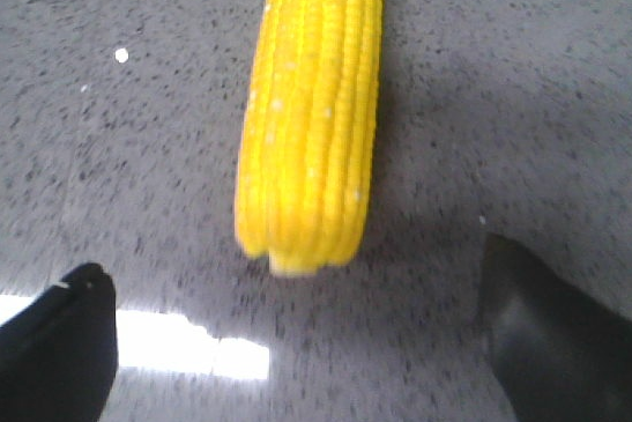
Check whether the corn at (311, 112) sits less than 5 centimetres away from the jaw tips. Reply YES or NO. NO
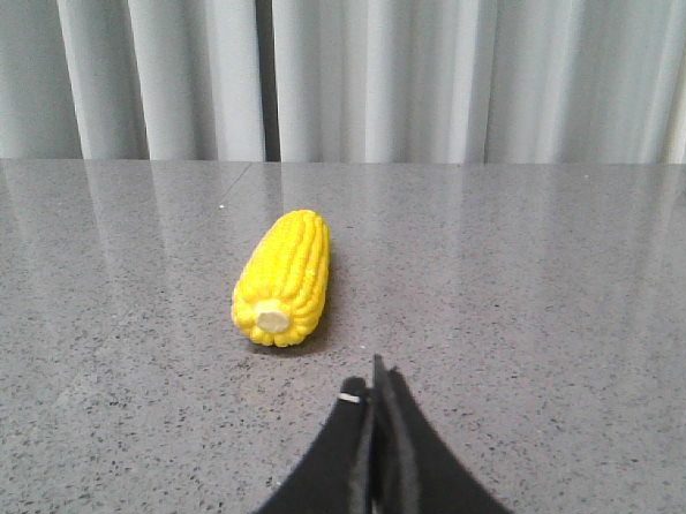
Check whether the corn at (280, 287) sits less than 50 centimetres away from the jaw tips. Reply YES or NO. YES
